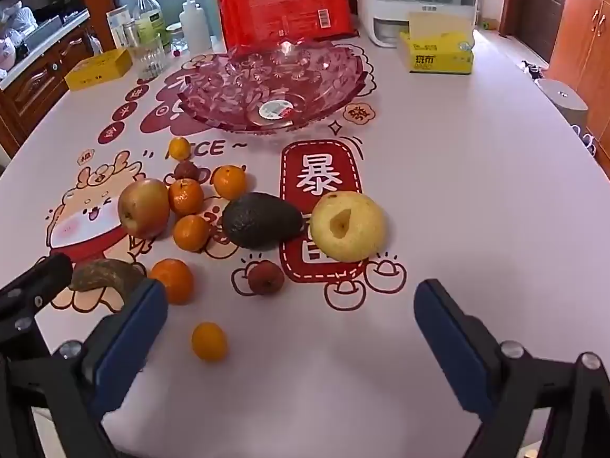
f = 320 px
Looking at the picture, is the yellow apple located at (346, 223) down or up from the fruit bowl located at (287, 85)? Just say which. Answer in JSON.
Answer: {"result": "down"}
In comparison to the yellow apple located at (346, 223), how is the yellow box located at (106, 66) placed relative to the camera: farther or closer? Answer in JSON.
Answer: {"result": "farther"}
Toward the yellow apple located at (346, 223): does the red package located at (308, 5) go closer to the camera or farther from the camera? Answer in JSON.
Answer: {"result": "closer"}
If the yellow apple located at (346, 223) stays put, which way does the red apple located at (144, 202) go to reach it, right or left? Answer in JSON.
Answer: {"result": "right"}
Toward the yellow box located at (106, 66): must the fruit bowl located at (287, 85) shift left or right in the frame? Answer in JSON.
Answer: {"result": "left"}
